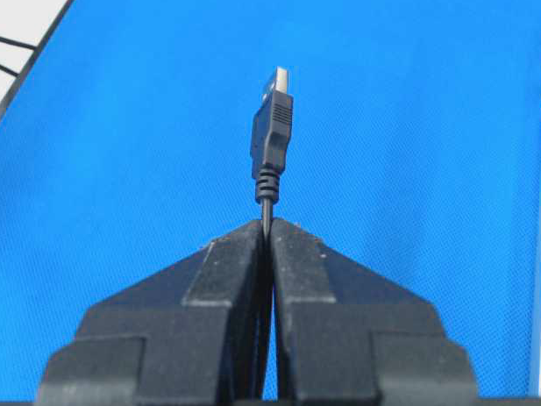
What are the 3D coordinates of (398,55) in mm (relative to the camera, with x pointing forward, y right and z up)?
(284, 63, 73)

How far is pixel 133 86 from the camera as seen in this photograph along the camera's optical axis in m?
0.278

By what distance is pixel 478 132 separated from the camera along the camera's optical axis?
263 mm

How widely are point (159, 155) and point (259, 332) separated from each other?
15.0 cm

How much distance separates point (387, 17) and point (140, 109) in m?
0.134

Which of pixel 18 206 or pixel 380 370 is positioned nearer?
pixel 380 370

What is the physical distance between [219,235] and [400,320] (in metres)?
0.161

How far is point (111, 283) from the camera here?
0.232 m

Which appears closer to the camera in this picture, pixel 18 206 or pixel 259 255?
pixel 259 255

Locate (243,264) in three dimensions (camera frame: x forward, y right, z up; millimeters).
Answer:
(113, -5, -12)

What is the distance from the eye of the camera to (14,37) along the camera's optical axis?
298 millimetres

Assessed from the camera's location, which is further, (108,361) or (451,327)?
(451,327)

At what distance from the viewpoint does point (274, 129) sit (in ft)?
0.468

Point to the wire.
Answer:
[266,210]

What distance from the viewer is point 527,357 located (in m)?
0.218

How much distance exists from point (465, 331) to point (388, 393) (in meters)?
0.162

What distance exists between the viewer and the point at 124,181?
9.99 inches

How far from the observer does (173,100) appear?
0.274m
